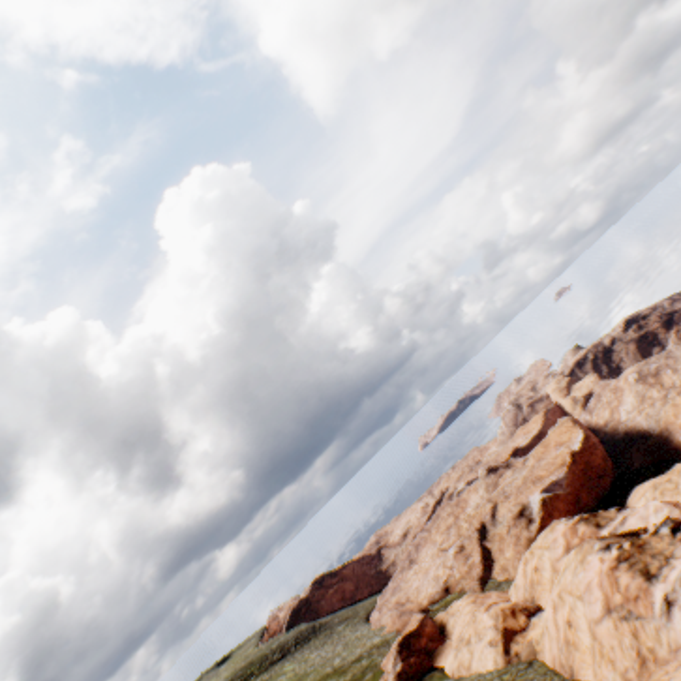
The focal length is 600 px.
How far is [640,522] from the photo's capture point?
165 feet

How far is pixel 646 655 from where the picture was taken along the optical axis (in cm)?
3593

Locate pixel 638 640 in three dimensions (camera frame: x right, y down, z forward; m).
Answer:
(15.90, 16.16, 36.41)

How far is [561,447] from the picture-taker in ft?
279

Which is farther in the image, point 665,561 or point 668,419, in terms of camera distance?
point 668,419

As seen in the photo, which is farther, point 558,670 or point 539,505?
point 539,505

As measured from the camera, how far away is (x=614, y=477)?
8611 centimetres

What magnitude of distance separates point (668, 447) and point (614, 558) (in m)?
50.8

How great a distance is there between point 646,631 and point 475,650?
19.1 metres

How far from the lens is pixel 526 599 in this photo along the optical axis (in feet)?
182

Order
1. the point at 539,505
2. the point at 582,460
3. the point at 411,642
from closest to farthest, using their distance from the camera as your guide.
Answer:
the point at 411,642
the point at 539,505
the point at 582,460

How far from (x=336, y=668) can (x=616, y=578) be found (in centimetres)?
4173

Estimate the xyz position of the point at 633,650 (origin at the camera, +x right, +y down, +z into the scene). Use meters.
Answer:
(15.66, 16.75, 36.59)

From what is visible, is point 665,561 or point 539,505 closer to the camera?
point 665,561

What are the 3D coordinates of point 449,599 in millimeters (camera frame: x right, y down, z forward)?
(11883, 29573, 74204)

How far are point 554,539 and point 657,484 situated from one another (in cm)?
1452

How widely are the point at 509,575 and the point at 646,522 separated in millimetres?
24260

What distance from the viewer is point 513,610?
51.4 meters

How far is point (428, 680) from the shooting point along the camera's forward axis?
54824 mm

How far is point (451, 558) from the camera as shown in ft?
265

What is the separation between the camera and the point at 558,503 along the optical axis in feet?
235

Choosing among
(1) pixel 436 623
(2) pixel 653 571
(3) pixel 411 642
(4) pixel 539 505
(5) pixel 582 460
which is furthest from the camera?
(5) pixel 582 460

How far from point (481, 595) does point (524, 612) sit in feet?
35.8
